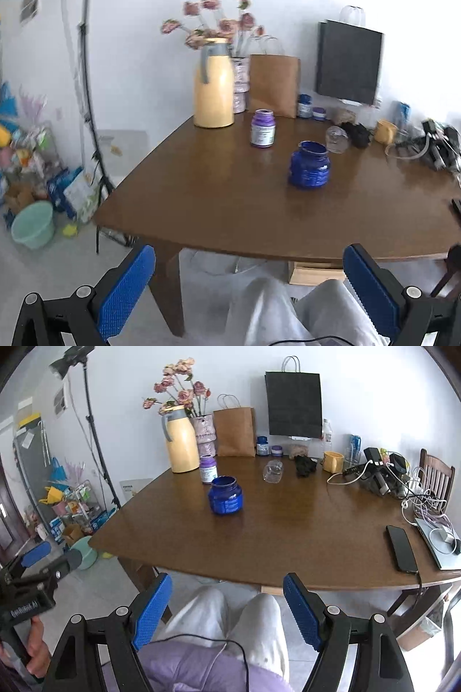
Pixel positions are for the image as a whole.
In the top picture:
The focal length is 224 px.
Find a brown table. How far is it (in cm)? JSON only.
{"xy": [236, 210], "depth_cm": 39.1}
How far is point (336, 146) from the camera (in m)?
0.626
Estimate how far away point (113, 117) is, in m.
1.077
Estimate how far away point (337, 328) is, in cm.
35.1
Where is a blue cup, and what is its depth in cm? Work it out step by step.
Pixel: (308, 170)
Edges: (290, 163), (330, 167)
Size in pixels = √((330 − 290)² + (167 − 163)²) = 40 px
Physical size ≈ 8.4 cm
Distance from the camera = focal length × physical size / size in pixels = 224 × 8.4 / 40 = 47.0 cm
